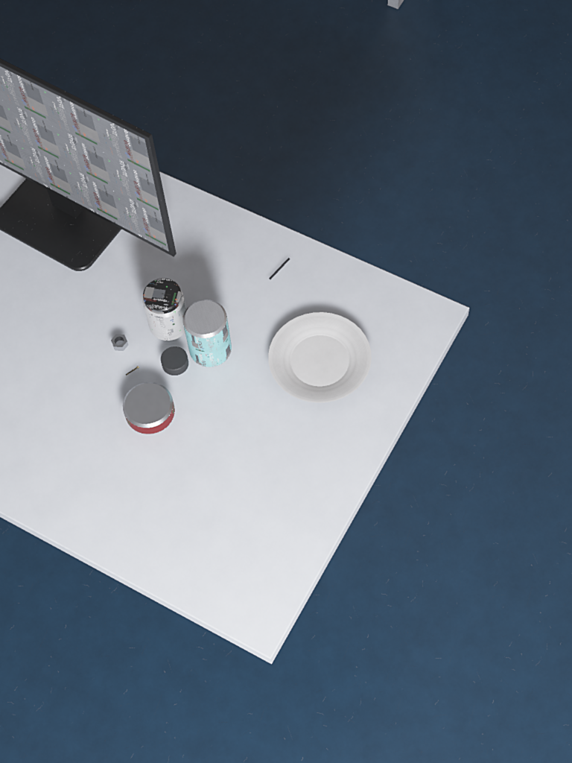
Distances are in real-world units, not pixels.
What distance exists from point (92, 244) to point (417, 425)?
1147mm

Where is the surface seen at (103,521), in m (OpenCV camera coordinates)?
(-0.298, 0.227, 2.065)

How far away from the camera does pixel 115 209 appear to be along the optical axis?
2183 millimetres

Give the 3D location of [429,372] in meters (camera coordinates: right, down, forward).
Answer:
(0.245, -0.016, 2.170)

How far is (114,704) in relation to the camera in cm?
286.4

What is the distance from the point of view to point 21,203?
2.355 m

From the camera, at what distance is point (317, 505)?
6.770ft

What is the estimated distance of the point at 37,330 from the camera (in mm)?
2238

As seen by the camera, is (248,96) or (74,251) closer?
(74,251)

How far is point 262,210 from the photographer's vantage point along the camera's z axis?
3479 mm

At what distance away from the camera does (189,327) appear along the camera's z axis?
2101 millimetres

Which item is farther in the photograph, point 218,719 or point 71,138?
point 218,719

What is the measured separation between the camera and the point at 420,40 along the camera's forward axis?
3741mm

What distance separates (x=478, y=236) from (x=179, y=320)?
1.453 meters

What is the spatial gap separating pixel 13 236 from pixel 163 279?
0.353 m

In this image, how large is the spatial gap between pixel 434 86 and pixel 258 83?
0.511 m

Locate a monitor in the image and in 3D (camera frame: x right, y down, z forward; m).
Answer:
(76, 173), at (-0.357, -0.353, 2.159)

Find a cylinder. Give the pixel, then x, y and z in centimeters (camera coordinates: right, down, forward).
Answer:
(174, 361), at (-19.1, -3.5, 217.4)

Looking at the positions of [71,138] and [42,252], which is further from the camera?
[42,252]
